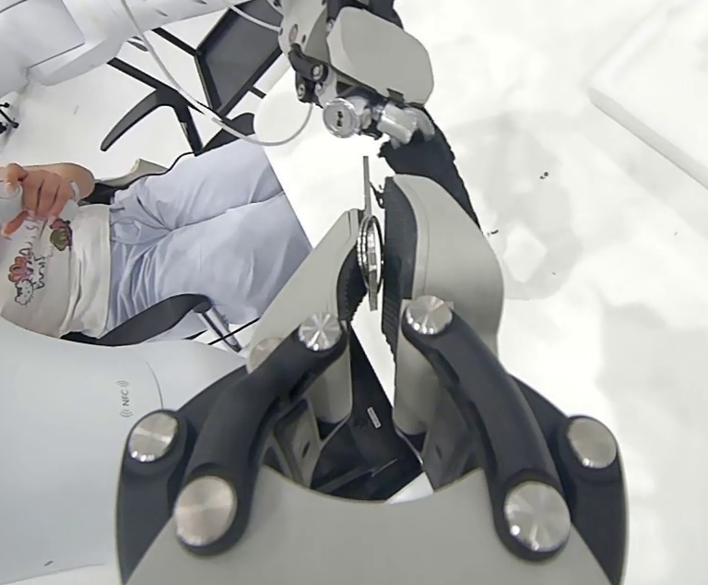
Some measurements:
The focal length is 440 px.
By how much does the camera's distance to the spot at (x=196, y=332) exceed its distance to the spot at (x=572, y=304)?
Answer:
about 50.9 cm
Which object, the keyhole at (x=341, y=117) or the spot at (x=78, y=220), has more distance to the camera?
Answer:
the spot at (x=78, y=220)
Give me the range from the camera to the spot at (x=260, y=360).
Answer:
about 8.9 cm
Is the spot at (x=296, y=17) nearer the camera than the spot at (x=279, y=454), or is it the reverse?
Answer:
the spot at (x=279, y=454)
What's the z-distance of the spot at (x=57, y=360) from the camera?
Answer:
about 41.8 cm
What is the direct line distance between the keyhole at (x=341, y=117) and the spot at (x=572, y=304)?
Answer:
about 32.8 cm
